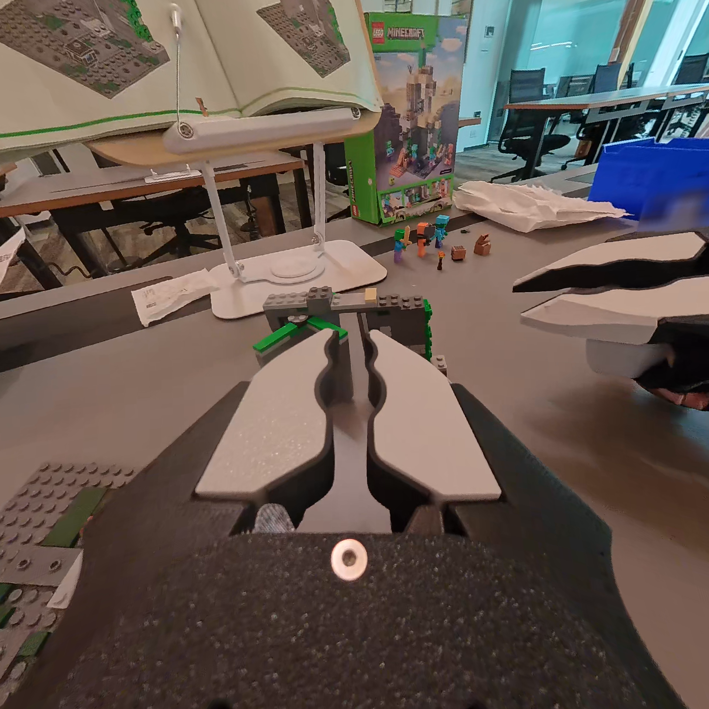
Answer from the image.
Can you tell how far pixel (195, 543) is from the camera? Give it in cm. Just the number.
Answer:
5.4
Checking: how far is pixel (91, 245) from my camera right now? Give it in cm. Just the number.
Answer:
193.3
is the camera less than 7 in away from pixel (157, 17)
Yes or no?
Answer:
no
